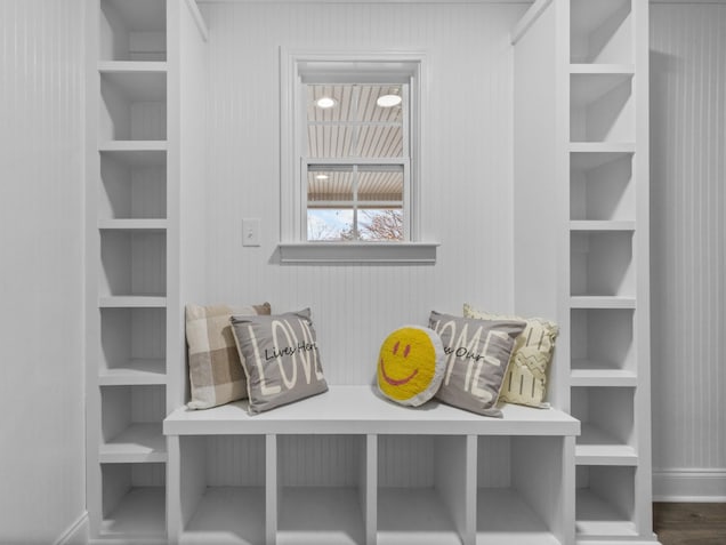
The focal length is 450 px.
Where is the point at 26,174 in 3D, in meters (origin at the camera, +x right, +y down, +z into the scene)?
(-1.06, -0.31, 1.40)

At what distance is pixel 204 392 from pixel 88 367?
0.46m

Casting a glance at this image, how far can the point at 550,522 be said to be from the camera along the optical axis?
1750mm

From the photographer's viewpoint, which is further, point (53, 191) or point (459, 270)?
point (459, 270)

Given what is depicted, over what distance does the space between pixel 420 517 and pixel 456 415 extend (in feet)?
1.71

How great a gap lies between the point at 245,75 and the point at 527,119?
4.36 ft

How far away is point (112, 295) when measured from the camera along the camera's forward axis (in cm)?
188

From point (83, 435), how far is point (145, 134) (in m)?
1.34

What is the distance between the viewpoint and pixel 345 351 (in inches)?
84.3

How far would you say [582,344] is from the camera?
2155 mm

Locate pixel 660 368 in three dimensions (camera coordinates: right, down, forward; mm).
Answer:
(1445, 466, 2170)

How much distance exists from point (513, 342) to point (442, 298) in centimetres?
47

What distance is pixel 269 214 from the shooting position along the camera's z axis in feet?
7.01

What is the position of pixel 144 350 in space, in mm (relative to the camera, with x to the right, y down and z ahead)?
(-1031, 366, 2101)

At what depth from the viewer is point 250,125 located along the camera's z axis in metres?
2.13

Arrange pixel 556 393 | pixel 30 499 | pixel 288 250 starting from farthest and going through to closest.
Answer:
pixel 288 250
pixel 556 393
pixel 30 499

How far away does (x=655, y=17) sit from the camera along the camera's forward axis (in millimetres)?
2187

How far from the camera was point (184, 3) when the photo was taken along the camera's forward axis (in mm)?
1811

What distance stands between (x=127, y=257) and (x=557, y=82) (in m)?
2.01

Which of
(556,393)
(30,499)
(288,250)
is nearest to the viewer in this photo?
(30,499)

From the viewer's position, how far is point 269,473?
163cm

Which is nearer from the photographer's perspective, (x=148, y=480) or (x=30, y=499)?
(x=30, y=499)
